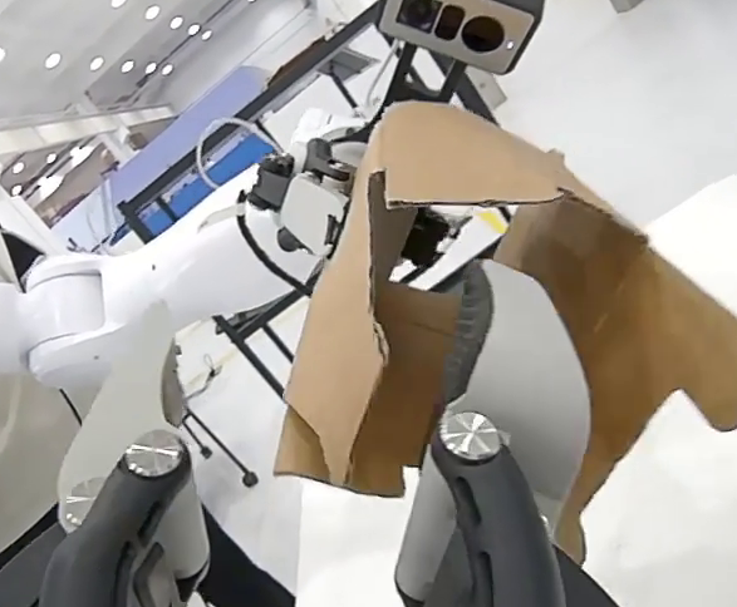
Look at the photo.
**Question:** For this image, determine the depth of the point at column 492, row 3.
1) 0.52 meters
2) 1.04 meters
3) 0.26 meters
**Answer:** 3

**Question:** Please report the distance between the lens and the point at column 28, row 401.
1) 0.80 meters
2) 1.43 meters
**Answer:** 1

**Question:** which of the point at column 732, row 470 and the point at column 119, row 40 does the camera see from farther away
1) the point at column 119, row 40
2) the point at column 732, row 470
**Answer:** 1

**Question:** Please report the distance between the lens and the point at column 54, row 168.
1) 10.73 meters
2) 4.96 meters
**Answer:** 2

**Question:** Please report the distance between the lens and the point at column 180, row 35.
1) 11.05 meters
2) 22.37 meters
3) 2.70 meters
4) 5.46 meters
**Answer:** 4

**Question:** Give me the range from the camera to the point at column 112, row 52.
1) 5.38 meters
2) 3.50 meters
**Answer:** 1

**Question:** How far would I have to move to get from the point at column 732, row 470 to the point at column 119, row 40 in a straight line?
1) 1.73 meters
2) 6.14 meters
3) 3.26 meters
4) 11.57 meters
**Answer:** 2

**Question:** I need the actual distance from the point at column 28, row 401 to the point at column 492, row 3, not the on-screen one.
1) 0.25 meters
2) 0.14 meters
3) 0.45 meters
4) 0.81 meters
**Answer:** 4

